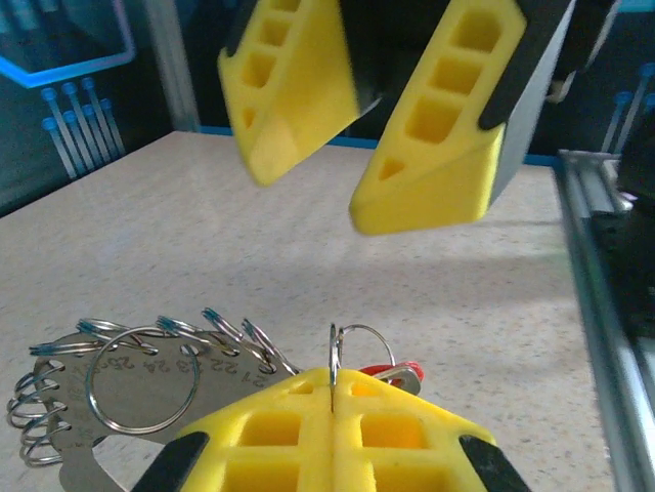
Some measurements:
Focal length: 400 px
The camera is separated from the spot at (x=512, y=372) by 0.299 m.
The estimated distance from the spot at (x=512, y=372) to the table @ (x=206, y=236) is 0.353 m.
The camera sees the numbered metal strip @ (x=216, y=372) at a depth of 0.105 m.
